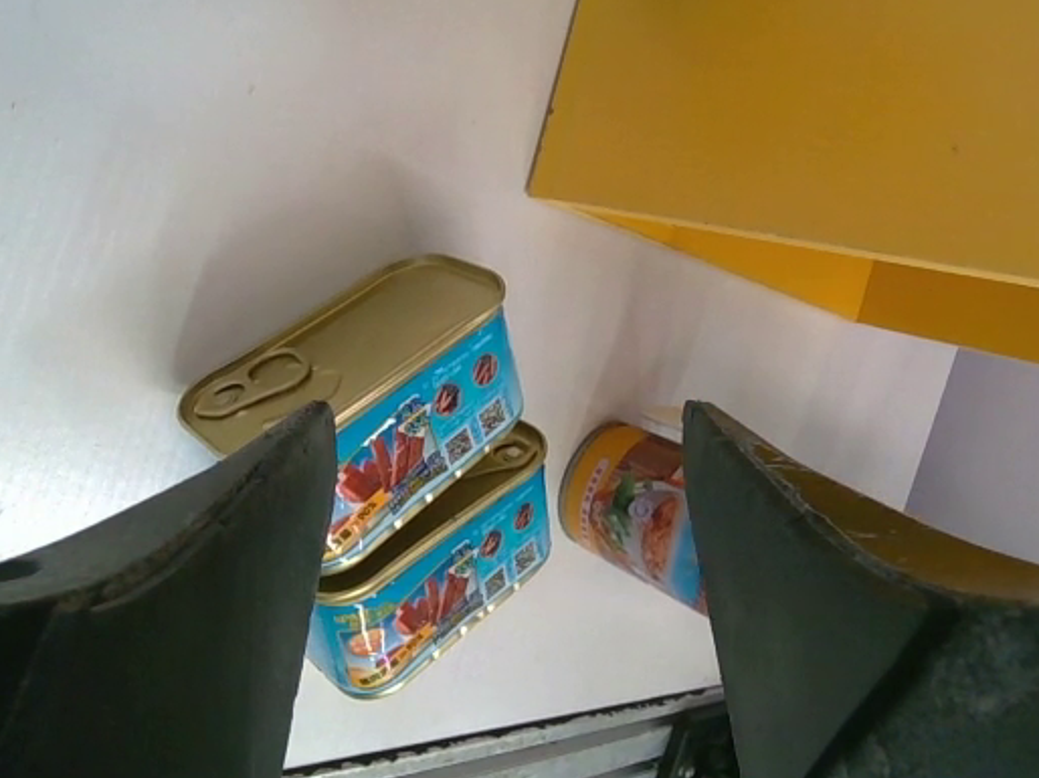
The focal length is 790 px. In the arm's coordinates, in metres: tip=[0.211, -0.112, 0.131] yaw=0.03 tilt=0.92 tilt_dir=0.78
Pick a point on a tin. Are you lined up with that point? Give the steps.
Tin: at (385, 617)
Spot straight below the gripper: (223, 302)
Offset right in the image ≈ 0.016 m
Offset up in the image ≈ -0.094 m
Image right, in the arm's axes = (cos(yaw), sin(yaw)) = (cos(0.03), sin(0.03)) = (1.000, 0.030)
Image up, in the arm's axes = (-sin(yaw), cos(yaw)) = (-0.030, 1.000)
Move = offset right · image right + offset up · image up = 0.016 · (1.000, 0.030) + (-0.094) · (-0.030, 1.000) = (0.019, -0.094) m
Goal = tip + move = (0.211, -0.112) + (0.019, -0.094) = (0.230, -0.206) m
Length of the move = √(0.019² + (-0.094)²) = 0.096 m
Lined up (within 0.02 m)? 0.096 ≥ 0.02, so no
